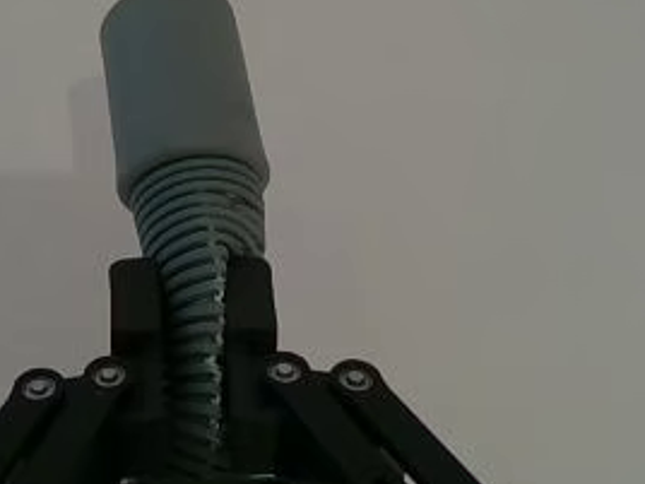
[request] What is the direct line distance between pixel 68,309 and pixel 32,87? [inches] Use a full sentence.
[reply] The straight-line distance between pixel 68,309 and pixel 32,87 is 2.7 inches.
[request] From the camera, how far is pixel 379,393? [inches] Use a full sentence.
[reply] From the lens, pixel 379,393 is about 6.1 inches away.
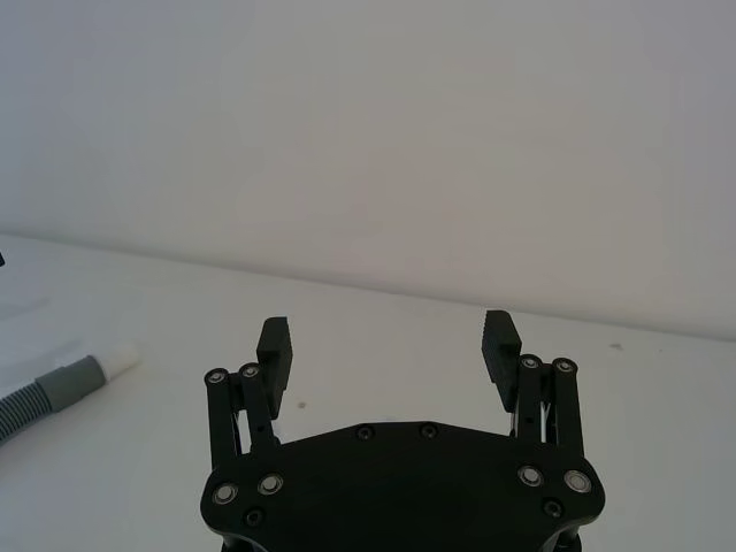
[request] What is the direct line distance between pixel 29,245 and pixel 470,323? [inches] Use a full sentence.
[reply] The straight-line distance between pixel 29,245 and pixel 470,323 is 20.3 inches.
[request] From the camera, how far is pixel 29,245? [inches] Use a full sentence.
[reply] From the lens, pixel 29,245 is about 20.8 inches away.
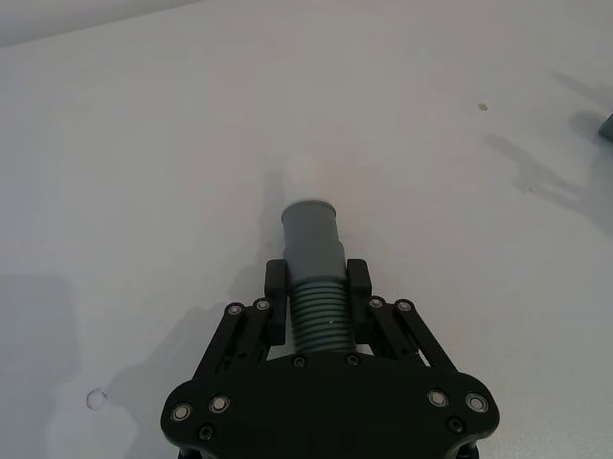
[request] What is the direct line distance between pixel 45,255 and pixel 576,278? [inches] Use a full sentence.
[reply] The straight-line distance between pixel 45,255 and pixel 576,278 is 11.1 inches.
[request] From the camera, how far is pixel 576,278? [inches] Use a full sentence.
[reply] From the lens, pixel 576,278 is about 8.0 inches away.
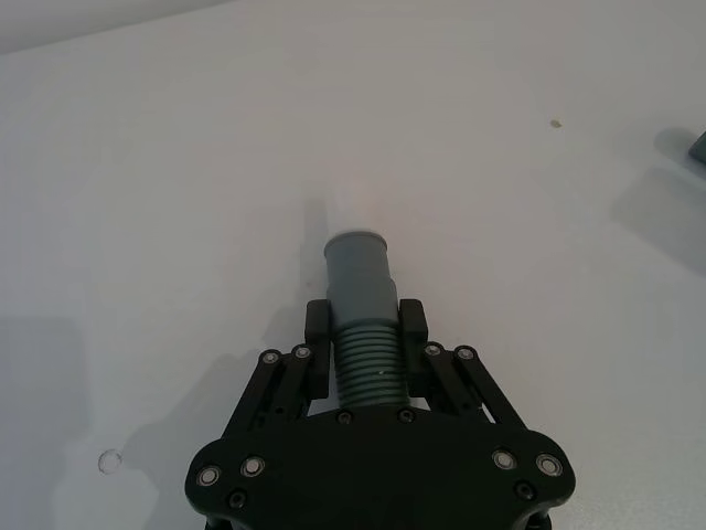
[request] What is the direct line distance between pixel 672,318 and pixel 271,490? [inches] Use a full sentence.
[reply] The straight-line distance between pixel 672,318 and pixel 271,490 is 8.3 inches.
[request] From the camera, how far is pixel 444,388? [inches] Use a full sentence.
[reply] From the lens, pixel 444,388 is about 5.1 inches away.
